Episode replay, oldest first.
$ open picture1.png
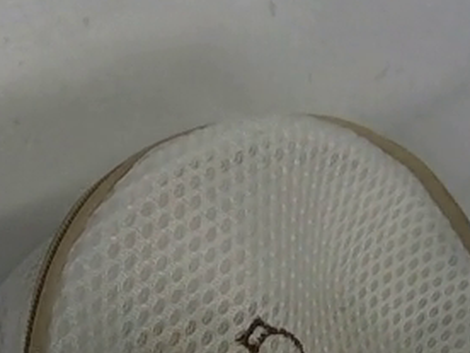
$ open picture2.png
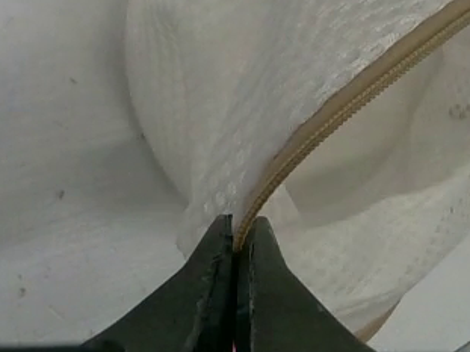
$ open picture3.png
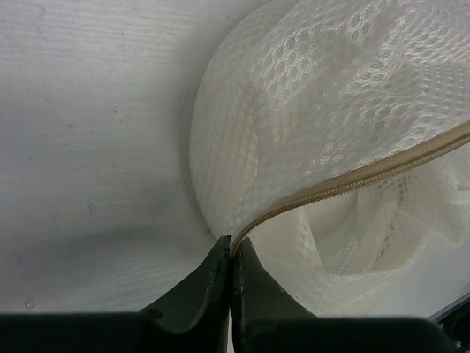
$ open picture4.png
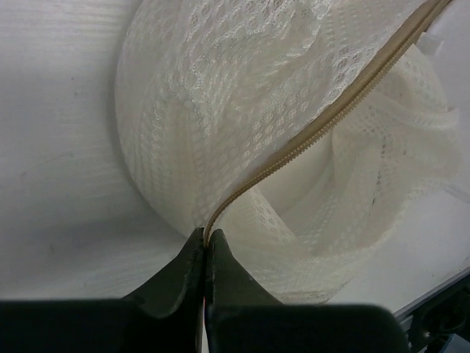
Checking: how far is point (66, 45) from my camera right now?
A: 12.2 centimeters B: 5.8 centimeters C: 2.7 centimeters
A
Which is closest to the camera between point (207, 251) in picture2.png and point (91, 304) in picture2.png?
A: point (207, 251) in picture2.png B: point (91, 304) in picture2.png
A
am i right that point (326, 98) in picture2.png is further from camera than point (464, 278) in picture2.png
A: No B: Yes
A
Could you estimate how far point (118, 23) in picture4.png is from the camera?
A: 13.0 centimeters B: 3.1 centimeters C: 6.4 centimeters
A
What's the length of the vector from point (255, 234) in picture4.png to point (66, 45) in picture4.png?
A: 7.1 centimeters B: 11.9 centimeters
B
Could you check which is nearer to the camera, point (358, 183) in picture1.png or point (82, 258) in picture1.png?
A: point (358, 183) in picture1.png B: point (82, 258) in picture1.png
B
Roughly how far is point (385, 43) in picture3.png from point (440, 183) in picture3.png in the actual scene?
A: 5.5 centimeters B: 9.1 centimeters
B
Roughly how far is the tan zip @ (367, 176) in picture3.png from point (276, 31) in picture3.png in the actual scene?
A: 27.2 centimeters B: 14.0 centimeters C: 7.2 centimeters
C
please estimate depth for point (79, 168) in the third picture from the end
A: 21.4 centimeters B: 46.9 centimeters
A
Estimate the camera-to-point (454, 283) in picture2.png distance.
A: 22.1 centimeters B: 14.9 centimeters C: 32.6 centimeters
C
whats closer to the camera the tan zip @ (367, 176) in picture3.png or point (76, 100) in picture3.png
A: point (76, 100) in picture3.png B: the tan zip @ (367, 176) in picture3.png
B
